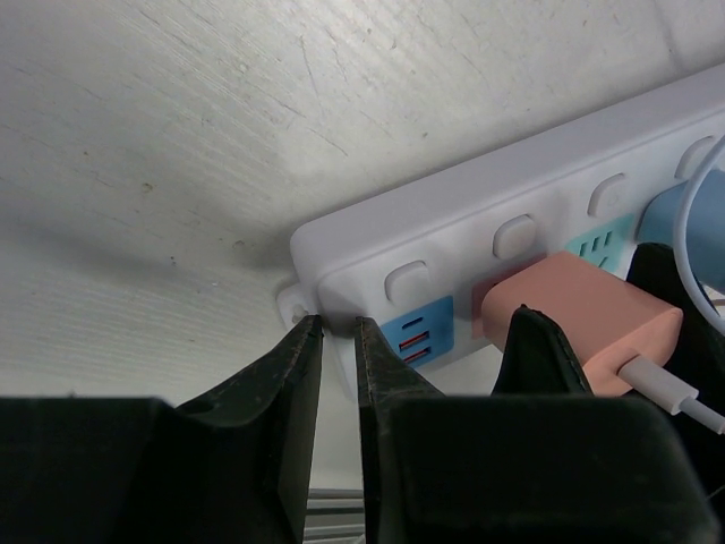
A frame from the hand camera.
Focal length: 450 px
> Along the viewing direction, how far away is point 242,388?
approximately 8.5cm
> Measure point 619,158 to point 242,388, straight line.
approximately 14.7cm
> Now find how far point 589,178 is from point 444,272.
approximately 6.1cm
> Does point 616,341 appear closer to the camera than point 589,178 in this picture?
yes
